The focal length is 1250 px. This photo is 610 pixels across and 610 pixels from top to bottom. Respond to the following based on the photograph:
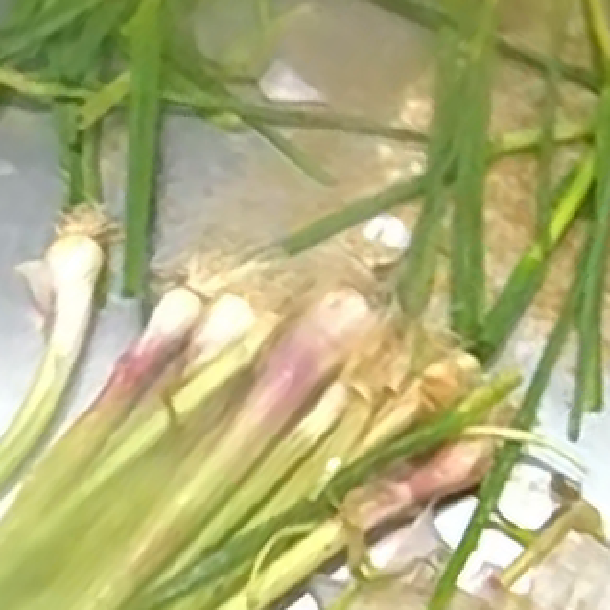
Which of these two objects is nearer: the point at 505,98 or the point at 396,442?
the point at 396,442

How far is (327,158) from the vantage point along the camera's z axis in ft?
2.492

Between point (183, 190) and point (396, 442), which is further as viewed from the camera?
point (183, 190)

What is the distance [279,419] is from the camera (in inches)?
23.93

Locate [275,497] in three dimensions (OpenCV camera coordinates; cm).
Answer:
(-1.4, 9.3, 60.2)

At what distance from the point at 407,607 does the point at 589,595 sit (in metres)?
0.086

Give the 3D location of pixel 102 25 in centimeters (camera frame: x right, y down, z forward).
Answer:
(-12.2, -16.9, 77.9)

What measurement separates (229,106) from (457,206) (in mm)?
154

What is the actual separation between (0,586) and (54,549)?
0.099ft

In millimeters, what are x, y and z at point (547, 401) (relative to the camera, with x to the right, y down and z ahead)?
(134, 54, 686)

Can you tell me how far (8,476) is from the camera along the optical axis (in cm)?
64.1

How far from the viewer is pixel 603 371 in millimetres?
684

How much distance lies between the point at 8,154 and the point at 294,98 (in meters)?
0.173

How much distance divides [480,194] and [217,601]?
0.293m

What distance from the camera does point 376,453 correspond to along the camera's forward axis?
2.011ft

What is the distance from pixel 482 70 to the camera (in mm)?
755

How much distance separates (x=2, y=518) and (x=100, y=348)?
0.115 metres

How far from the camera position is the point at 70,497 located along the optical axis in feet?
2.017

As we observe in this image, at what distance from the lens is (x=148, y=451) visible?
0.614 m

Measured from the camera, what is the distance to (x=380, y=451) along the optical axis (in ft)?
2.011
